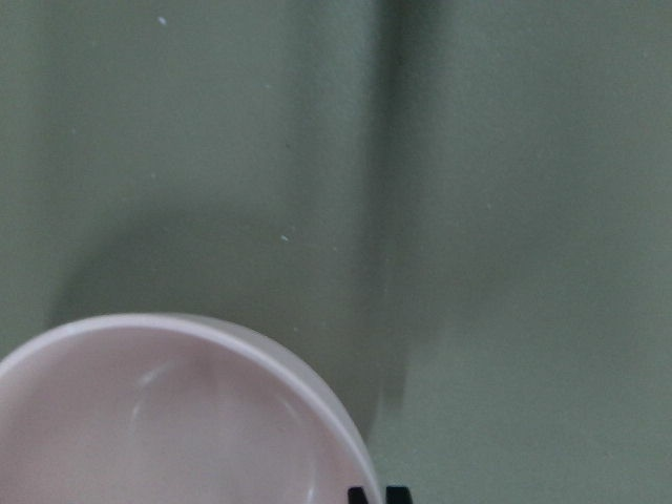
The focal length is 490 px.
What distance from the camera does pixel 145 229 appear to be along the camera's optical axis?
0.188 metres

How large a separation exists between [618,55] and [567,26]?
0.84 inches

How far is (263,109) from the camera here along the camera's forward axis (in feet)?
0.599

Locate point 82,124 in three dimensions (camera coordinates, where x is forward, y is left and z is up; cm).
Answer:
(18.6, 9.8, 4.8)

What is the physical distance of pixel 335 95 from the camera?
18.1cm

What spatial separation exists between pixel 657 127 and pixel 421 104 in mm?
87

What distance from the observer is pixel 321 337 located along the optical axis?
189 mm

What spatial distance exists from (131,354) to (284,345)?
0.056 metres

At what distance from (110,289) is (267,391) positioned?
73 mm

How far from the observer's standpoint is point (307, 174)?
7.24 inches

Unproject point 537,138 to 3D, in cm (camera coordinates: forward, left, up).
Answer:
(17.9, -7.4, 4.2)

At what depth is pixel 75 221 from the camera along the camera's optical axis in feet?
0.620

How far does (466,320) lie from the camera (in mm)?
186

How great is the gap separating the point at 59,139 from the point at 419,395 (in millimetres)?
171

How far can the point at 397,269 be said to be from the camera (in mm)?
185

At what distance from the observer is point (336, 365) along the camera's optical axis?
189 mm

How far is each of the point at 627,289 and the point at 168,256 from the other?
175mm

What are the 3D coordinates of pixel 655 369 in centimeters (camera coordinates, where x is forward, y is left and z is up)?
(18.4, -12.1, -4.5)
